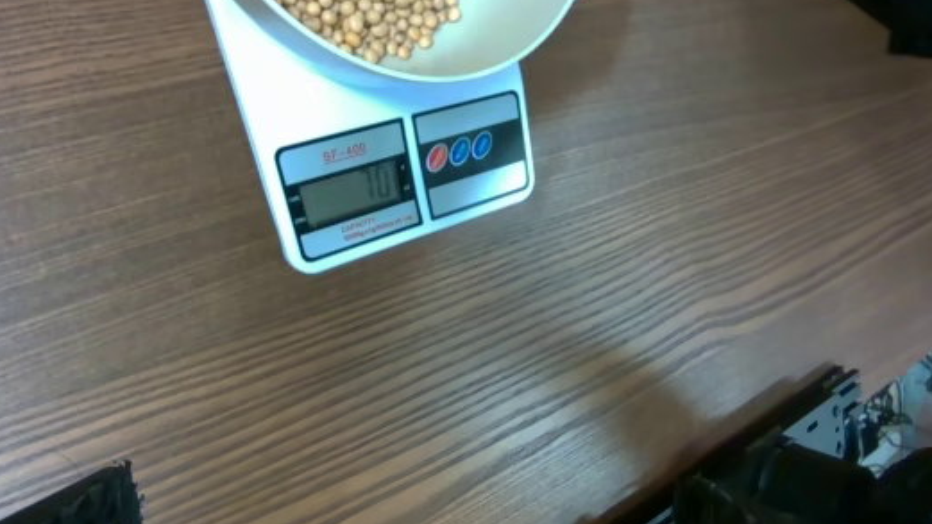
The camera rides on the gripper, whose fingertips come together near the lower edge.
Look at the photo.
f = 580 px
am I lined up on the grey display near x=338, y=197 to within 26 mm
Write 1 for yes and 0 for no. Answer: 0
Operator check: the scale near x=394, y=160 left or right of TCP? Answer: Left, judging by the image.
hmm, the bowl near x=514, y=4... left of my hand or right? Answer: That's right.
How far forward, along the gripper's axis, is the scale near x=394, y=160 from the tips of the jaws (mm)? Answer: It's 222 mm.
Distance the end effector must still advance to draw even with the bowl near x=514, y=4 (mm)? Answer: Around 216 mm to go.
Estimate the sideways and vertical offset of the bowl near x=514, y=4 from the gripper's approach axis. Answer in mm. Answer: It's 41 mm right and 77 mm up.
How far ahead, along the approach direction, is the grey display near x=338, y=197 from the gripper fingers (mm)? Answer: It's 204 mm.
